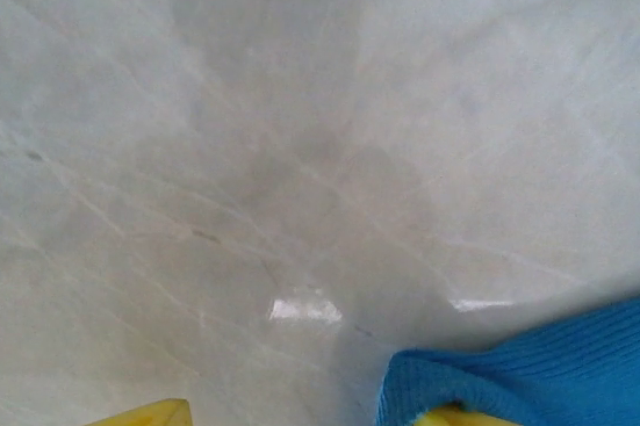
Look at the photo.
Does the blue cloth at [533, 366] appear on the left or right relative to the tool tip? The side of the gripper that the blue cloth at [533, 366] is on is the right.
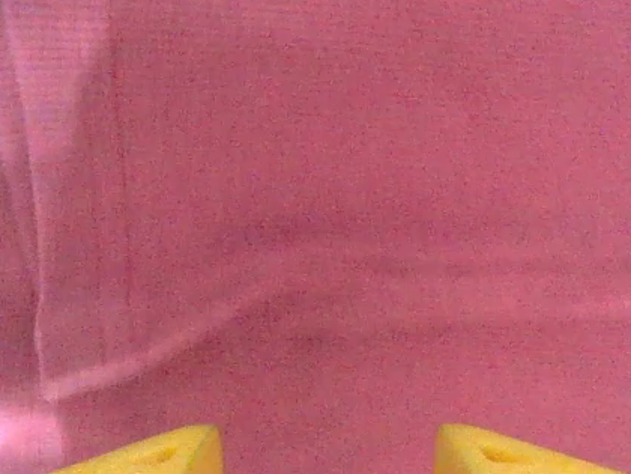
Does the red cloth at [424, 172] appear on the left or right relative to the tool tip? The side of the gripper that the red cloth at [424, 172] is on is the right.
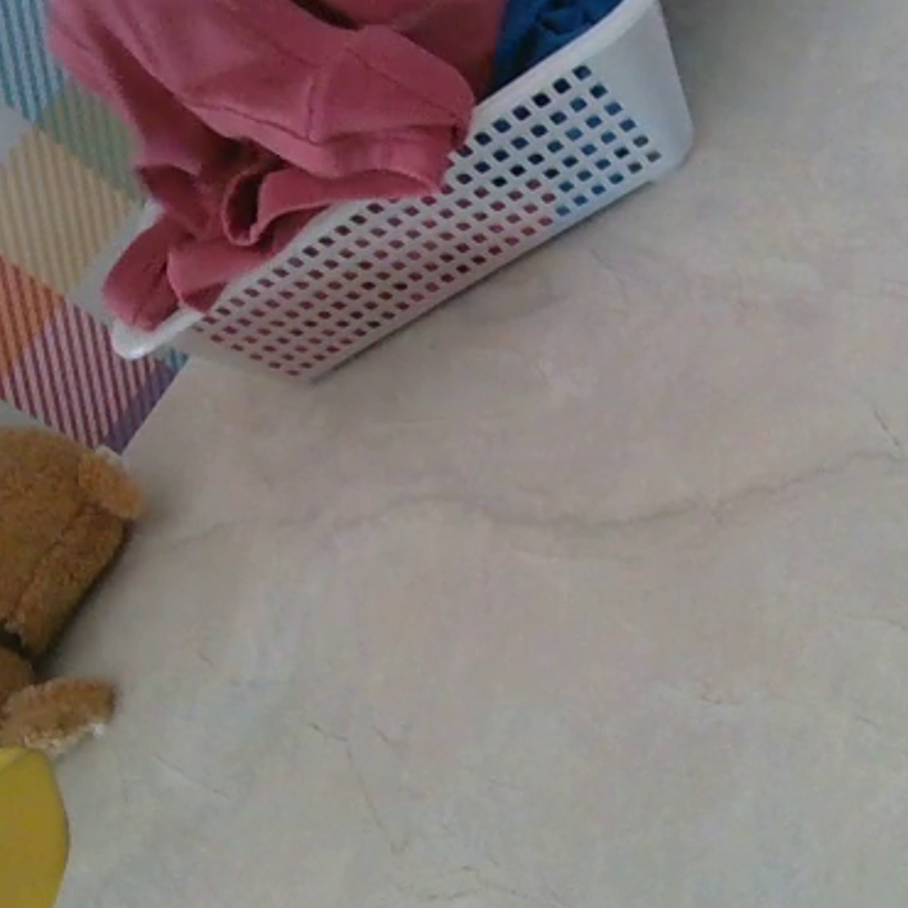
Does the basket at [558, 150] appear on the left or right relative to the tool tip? The side of the gripper that the basket at [558, 150] is on is the right.
